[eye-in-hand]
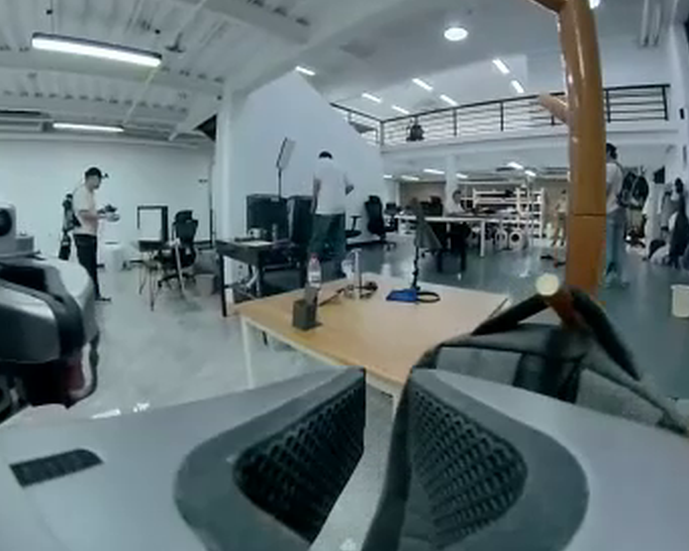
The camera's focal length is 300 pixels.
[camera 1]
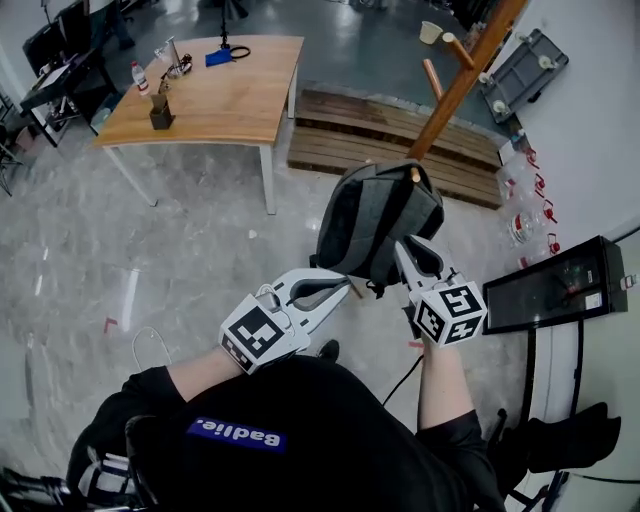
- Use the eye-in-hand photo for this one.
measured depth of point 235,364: 2.5 m
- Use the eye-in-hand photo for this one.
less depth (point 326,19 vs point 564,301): point 564,301
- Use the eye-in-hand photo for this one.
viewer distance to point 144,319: 3.3 m
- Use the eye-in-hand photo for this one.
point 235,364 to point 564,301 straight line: 2.6 m
